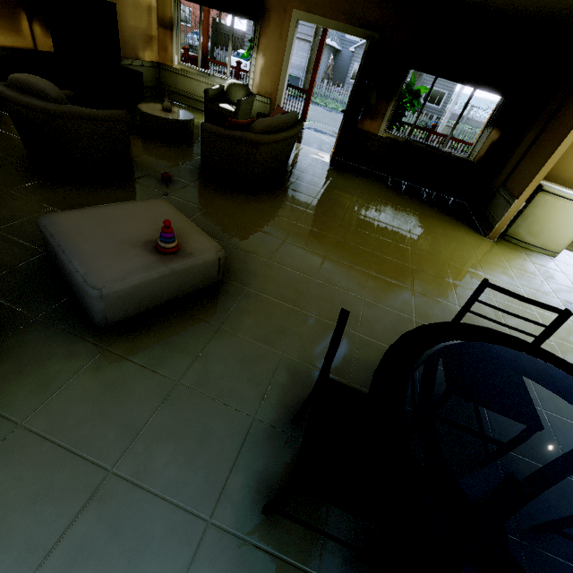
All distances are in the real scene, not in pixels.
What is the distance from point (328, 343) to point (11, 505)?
1.82m

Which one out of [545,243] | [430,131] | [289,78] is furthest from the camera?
[289,78]

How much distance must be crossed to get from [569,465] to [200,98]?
331 inches

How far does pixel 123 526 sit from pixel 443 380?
2.14 m

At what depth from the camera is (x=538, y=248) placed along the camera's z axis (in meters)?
4.91

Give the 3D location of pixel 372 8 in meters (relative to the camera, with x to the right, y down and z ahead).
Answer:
(1.55, -4.99, 5.14)

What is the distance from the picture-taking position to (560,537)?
1.54 metres

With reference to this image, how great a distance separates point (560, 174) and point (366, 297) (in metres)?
4.90

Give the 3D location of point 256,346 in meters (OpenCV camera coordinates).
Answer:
(-0.21, 0.42, 2.02)

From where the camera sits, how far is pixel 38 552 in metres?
1.07

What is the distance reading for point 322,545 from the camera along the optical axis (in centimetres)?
128

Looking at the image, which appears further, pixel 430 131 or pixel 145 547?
pixel 430 131

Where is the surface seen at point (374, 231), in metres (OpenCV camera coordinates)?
(1.23, -0.77, 4.01)

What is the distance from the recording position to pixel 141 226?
2117 millimetres

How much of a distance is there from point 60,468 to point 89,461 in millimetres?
106

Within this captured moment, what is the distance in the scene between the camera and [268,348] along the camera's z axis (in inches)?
79.9

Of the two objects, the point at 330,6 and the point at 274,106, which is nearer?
the point at 330,6

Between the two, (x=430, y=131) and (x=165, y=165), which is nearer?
(x=165, y=165)

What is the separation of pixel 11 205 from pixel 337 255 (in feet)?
10.3

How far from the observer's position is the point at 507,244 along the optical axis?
192 inches

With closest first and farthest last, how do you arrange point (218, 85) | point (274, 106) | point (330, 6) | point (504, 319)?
point (504, 319) < point (330, 6) < point (218, 85) < point (274, 106)

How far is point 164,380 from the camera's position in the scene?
5.51ft

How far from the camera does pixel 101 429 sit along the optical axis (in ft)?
4.64
